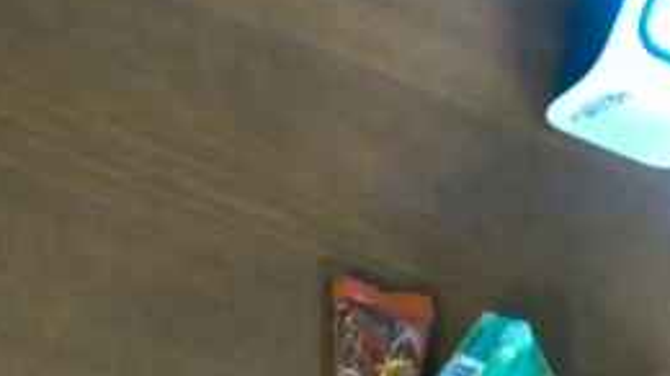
Q: I'd like the distance from the camera to pixel <470, 122>. (Unit: centimeters)
A: 43.7
Q: What's the distance from my viewpoint to pixel <516, 238>? (Unit: centimeters)
A: 43.3
Q: Could you work out the distance between pixel <191, 184> and pixel <68, 189>? (Unit: centimeters)
A: 5.5
Q: I'm wondering how far pixel <516, 238> is from pixel <70, 351>. (Unit: centimeters)
A: 22.6
